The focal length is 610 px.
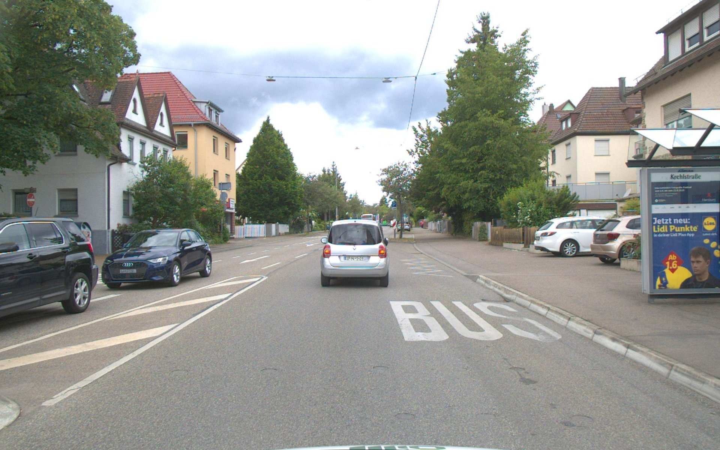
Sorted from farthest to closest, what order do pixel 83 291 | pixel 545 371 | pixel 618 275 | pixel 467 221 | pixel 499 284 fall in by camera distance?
pixel 467 221 → pixel 618 275 → pixel 499 284 → pixel 83 291 → pixel 545 371

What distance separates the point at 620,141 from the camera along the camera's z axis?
170 ft

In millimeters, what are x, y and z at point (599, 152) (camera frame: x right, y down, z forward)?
(19980, -5629, 51865)

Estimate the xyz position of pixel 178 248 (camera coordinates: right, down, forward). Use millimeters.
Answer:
(-4917, 677, 15900)

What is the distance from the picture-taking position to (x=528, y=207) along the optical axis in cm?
2863

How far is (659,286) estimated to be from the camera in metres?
10.1

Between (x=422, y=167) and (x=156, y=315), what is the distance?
36292mm

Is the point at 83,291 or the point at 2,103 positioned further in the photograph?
the point at 2,103

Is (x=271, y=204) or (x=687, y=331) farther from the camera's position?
(x=271, y=204)

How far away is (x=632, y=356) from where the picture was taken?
6919 millimetres

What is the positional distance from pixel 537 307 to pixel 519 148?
29701 millimetres

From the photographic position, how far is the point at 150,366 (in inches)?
253

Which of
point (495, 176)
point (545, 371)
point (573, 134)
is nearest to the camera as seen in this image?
point (545, 371)

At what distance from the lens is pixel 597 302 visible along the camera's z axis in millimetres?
10270

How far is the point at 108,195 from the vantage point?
32826 millimetres

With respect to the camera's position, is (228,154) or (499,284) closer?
(499,284)

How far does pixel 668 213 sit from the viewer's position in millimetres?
10108

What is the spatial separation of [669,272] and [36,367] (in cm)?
933

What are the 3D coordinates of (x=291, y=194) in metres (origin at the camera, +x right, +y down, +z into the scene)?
(-8.16, -2.79, 66.05)

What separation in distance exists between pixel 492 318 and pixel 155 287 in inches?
377

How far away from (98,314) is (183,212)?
26.8 m

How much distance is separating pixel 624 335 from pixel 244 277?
1195 centimetres

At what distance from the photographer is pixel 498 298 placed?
12986 mm
